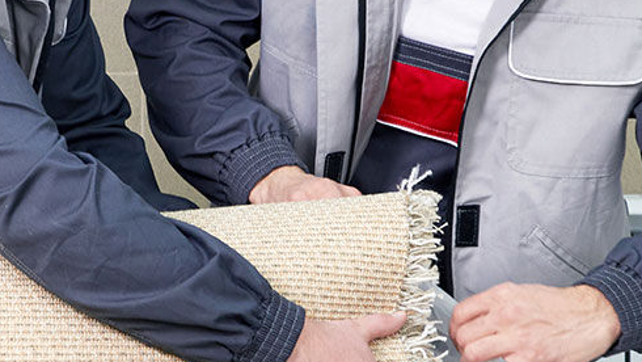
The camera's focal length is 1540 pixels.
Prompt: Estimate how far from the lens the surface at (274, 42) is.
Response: 166 centimeters, roughly.

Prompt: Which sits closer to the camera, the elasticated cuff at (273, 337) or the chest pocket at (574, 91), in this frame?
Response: I'd say the elasticated cuff.

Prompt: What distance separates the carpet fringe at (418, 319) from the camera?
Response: It's roughly 139 centimeters from the lens.

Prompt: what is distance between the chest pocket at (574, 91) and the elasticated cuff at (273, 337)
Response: My estimate is 46 centimeters.

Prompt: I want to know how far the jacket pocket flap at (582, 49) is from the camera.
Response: Looks like 156 centimeters.

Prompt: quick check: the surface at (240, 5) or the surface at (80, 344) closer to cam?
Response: The surface at (80, 344), it seems.

